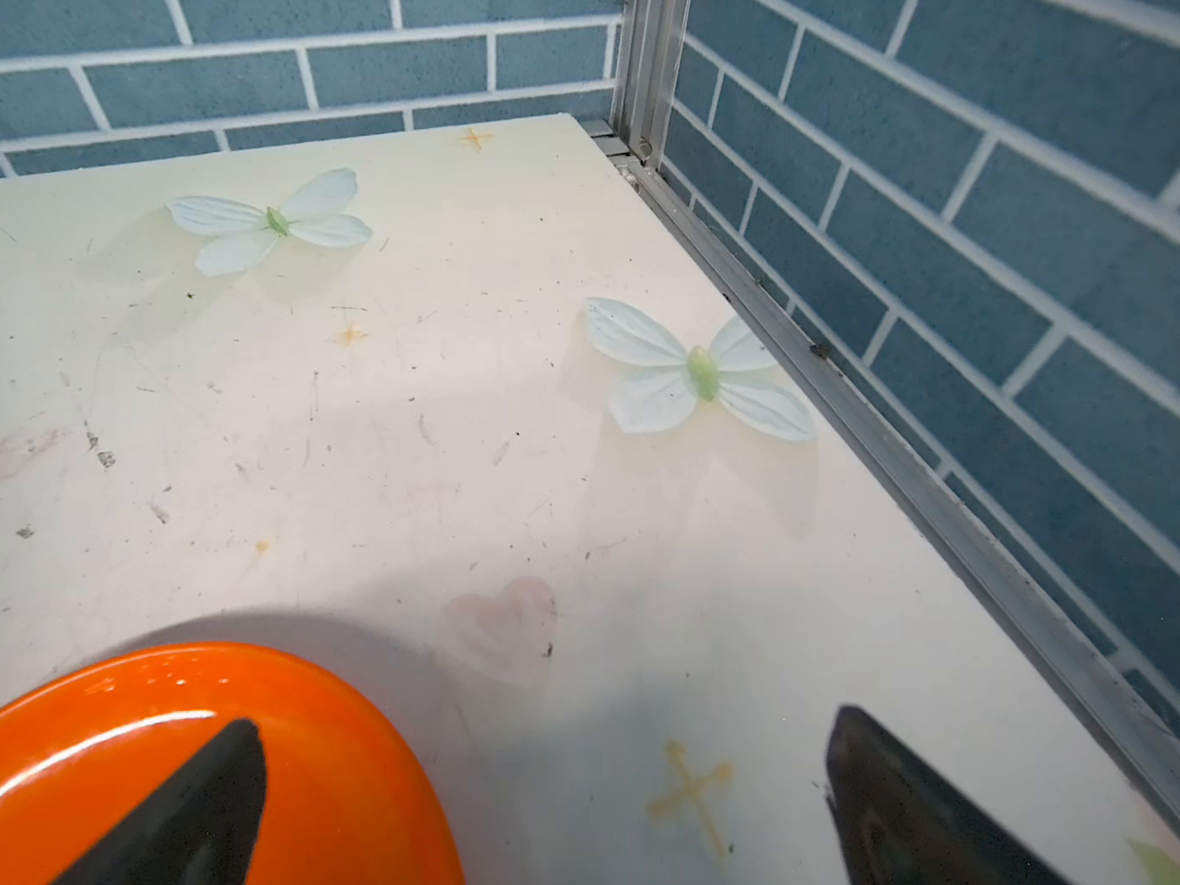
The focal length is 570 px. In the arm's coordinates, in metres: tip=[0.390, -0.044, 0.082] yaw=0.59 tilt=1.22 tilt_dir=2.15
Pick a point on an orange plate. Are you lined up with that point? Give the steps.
Orange plate: at (2, 808)
Going straight down, the gripper lands at: (524, 831)
Offset right in the image ≈ -0.125 m
Offset up in the image ≈ 0.003 m
Image right, in the arm's axes = (cos(yaw), sin(yaw)) = (cos(0.59), sin(0.59)) = (0.831, 0.556)
Image up, in the arm's axes = (-sin(yaw), cos(yaw)) = (-0.556, 0.831)
Move = offset right × image right + offset up × image up = -0.125 × (0.831, 0.556) + 0.003 × (-0.556, 0.831) = (-0.106, -0.067) m
Goal = tip + move = (0.390, -0.044) + (-0.106, -0.067) = (0.284, -0.111) m
Distance to move = √((-0.106)² + (-0.067)²) = 0.125 m
Lined up (within 0.02 m)? 0.125 ≥ 0.02, so no
